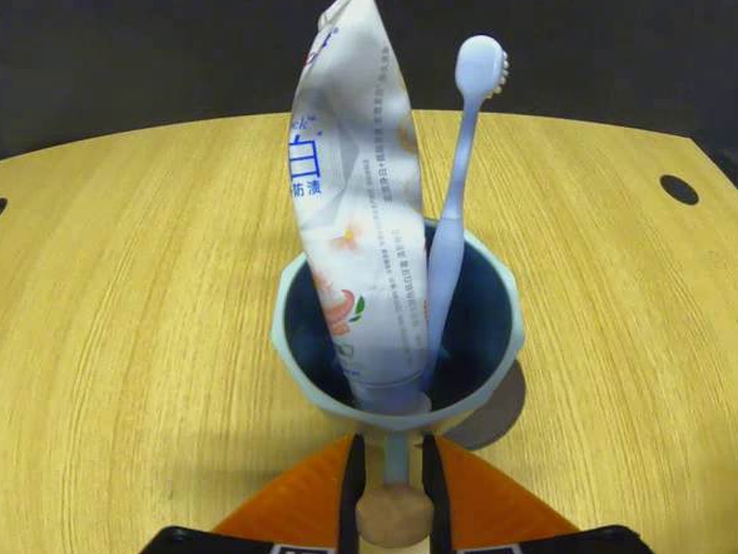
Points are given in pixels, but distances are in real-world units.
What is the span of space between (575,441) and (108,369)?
31.1 centimetres

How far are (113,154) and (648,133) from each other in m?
0.72

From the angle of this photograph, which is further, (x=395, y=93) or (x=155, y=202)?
(x=155, y=202)

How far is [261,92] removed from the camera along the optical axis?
420 millimetres

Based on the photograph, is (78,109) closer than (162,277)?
No

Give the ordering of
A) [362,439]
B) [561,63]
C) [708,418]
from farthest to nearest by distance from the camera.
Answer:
[561,63] → [708,418] → [362,439]

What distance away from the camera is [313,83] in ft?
0.28

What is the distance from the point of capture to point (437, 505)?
0.09m

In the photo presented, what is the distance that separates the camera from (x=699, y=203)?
347mm

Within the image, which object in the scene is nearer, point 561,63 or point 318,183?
point 318,183

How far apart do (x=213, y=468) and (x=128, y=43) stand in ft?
1.60

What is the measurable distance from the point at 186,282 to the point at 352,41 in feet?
0.82

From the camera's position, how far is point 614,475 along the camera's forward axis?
0.18m

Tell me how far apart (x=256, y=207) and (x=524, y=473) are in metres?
0.31

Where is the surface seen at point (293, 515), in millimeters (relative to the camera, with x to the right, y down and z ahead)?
(-20, 69, 85)

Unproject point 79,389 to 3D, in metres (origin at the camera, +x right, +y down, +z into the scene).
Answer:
(-0.206, 0.091, 0.220)

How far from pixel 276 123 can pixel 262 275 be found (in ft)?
0.80

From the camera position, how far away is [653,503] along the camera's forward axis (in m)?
0.17

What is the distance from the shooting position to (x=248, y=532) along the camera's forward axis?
2.98 inches

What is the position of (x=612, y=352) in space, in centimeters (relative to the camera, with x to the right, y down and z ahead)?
(16.9, 6.2, 23.9)

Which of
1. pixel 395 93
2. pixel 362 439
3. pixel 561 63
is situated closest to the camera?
pixel 395 93

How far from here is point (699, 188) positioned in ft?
1.20

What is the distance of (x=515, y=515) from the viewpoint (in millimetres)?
80
